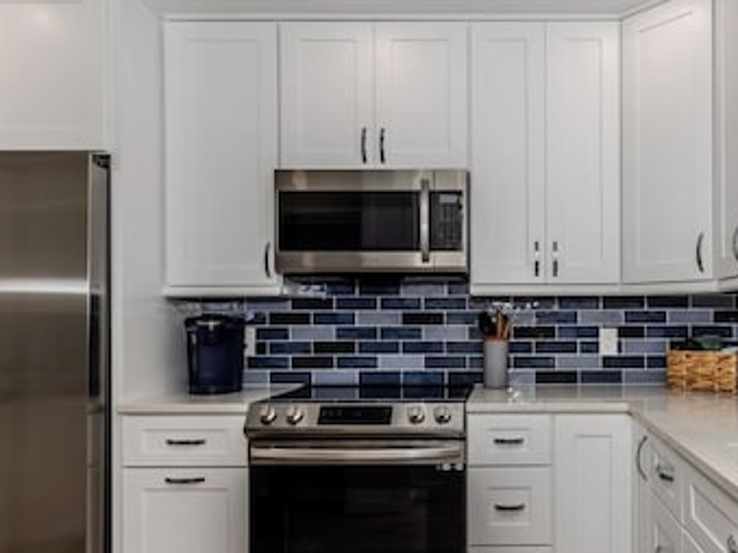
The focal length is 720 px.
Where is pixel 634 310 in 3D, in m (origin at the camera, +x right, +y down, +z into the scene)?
(1.15, 0.14, 2.96)

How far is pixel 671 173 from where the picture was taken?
2.59 m

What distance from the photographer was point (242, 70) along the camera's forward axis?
2.96 metres

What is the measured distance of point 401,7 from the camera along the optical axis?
2813 millimetres

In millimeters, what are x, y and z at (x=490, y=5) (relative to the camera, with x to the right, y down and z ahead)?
(475, -1026, 2763)

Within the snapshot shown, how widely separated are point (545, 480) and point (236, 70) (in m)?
1.96

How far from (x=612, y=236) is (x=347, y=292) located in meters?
1.14

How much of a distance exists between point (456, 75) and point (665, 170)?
35.2 inches

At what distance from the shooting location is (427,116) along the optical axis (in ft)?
9.38

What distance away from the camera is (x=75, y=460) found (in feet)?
8.06

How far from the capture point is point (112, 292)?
8.62 feet

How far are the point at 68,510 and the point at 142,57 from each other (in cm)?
164

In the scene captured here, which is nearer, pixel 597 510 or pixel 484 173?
pixel 597 510

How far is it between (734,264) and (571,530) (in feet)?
3.50

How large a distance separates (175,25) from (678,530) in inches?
102

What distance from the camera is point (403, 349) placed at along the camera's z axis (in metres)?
3.08

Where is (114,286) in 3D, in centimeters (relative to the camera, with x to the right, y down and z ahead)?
(-87, 4, 263)

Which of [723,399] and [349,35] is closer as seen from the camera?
[723,399]

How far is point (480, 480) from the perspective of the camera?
2.44 metres

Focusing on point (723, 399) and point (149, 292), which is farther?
point (149, 292)

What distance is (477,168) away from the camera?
2826 mm
